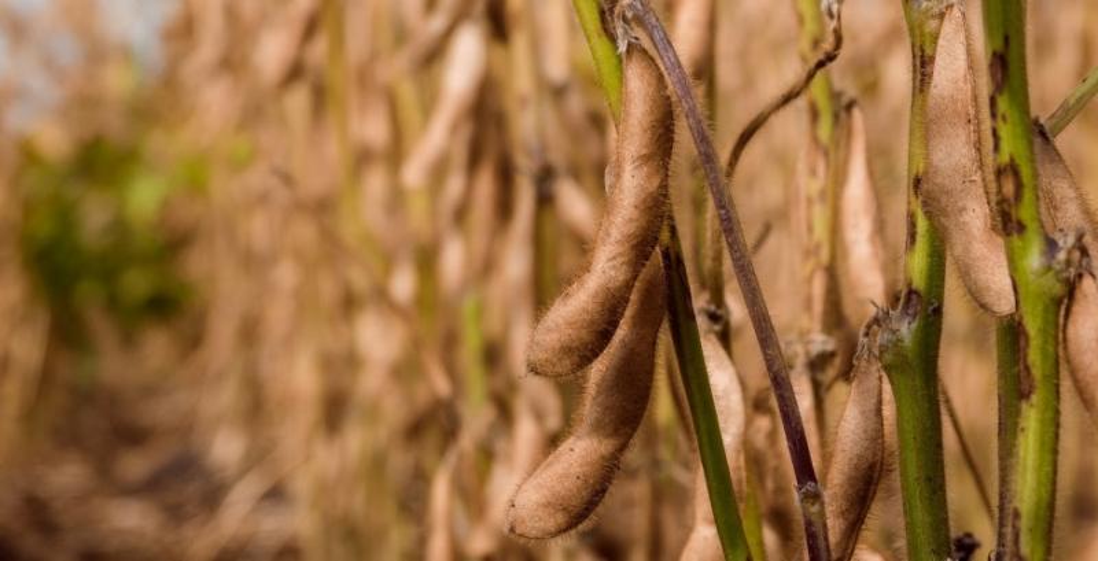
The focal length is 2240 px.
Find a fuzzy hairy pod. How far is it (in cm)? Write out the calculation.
Location: (615, 232)
Opposite edges: (566, 375), (659, 70)
Size in pixels = √((659 − 566)² + (375 − 70)²) = 319 px
Actual size ≈ 4.4 cm
Distance from the camera = focal length × actual size ÷ size in pixels = 2240 × 4.4 ÷ 319 = 30.9 cm
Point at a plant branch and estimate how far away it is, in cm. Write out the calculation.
Location: (968, 454)
Opposite edges: (942, 387), (993, 520)
Size in pixels = √((993 − 942)² + (520 − 387)²) = 142 px
Actual size ≈ 2.3 cm
Distance from the camera = focal length × actual size ÷ size in pixels = 2240 × 2.3 ÷ 142 = 36.3 cm
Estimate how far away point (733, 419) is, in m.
0.346
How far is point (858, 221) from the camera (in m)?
0.377
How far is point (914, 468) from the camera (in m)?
0.313
